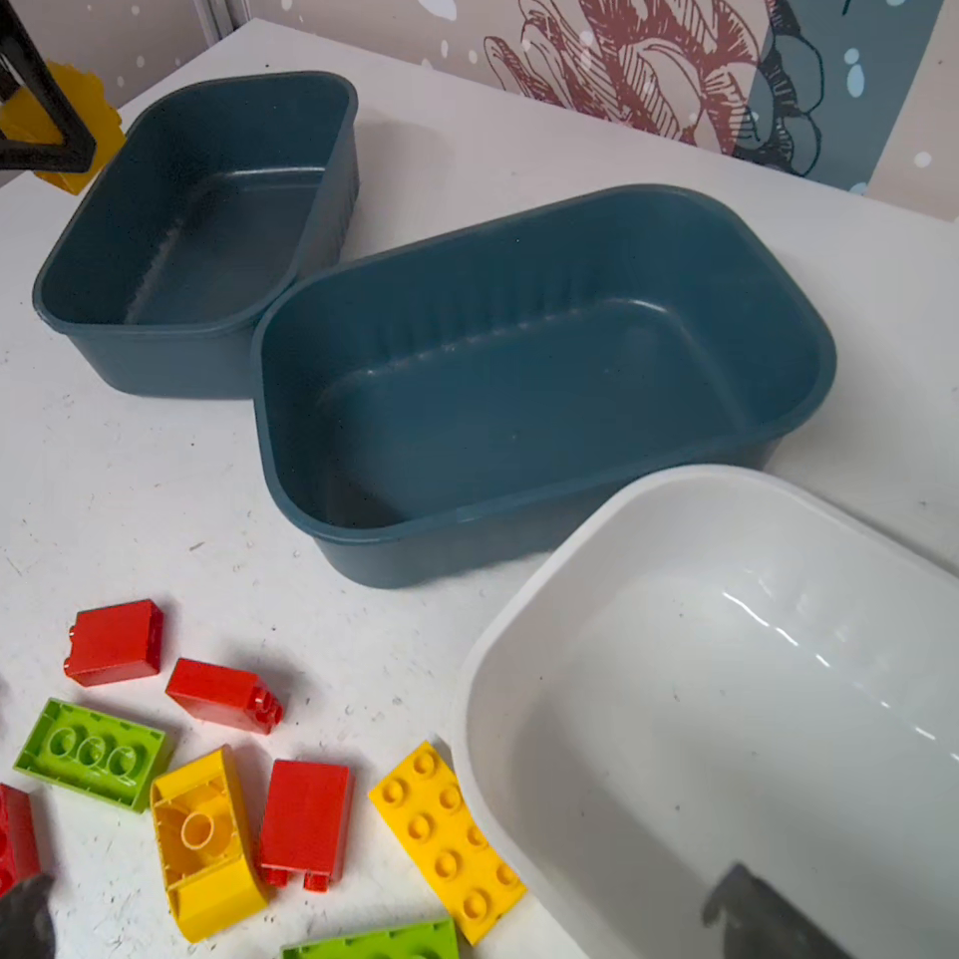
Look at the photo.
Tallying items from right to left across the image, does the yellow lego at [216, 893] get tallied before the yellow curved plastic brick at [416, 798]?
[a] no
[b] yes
a
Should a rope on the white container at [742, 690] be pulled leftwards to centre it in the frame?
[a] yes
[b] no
a
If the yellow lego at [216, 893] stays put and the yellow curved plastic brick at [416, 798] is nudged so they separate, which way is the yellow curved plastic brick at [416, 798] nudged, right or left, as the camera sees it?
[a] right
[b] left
a
